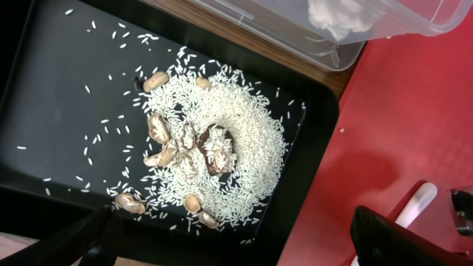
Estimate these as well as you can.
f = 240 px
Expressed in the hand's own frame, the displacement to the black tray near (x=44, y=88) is 154 mm to the left, 21 mm up and 116 mm forward.
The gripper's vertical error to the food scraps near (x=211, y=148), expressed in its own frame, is 24 mm down.
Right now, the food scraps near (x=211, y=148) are 105 mm from the gripper tips.
